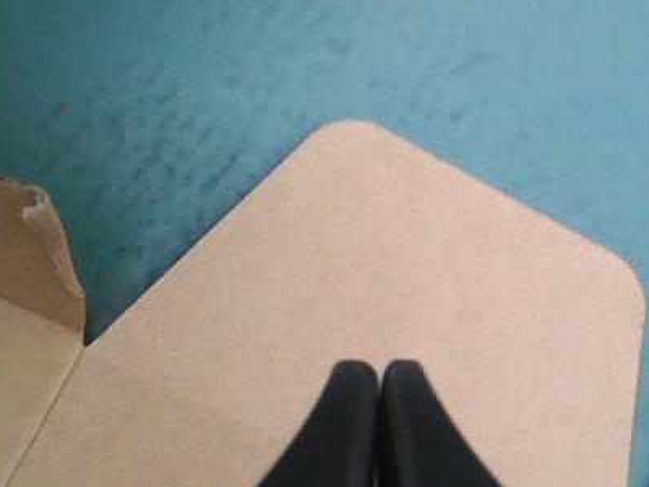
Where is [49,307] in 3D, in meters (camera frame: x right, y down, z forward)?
(-0.075, 0.017, 0.225)

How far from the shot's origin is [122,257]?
23.9 cm

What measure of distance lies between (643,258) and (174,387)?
0.510 feet

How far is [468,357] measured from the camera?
0.254 meters

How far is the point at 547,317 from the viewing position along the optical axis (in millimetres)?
258

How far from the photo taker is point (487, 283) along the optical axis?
10.04 inches

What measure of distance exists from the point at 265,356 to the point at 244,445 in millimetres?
27

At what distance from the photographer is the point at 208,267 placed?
0.243m

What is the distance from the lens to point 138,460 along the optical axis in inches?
9.46

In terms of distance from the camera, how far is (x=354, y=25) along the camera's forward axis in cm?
24.8

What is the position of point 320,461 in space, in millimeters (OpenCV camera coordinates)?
(0, 24, 90)

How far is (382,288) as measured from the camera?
0.250 metres

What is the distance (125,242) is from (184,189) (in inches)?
0.90

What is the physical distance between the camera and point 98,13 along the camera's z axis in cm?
23.7

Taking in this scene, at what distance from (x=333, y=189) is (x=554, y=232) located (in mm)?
74

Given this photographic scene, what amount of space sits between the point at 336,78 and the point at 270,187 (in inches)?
1.57

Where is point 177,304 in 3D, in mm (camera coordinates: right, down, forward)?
(-43, 18, 241)

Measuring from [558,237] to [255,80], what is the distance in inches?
4.31
